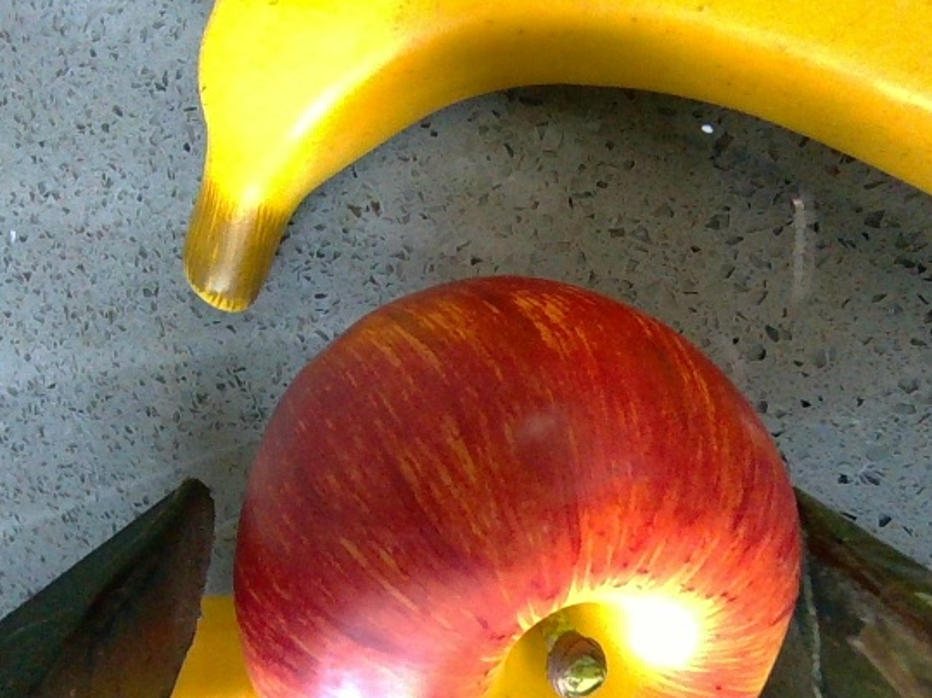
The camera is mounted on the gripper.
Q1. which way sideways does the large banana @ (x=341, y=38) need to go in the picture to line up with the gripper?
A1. right

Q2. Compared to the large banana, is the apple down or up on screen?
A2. down

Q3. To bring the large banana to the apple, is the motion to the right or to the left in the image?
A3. right

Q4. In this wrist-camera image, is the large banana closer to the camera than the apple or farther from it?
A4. farther

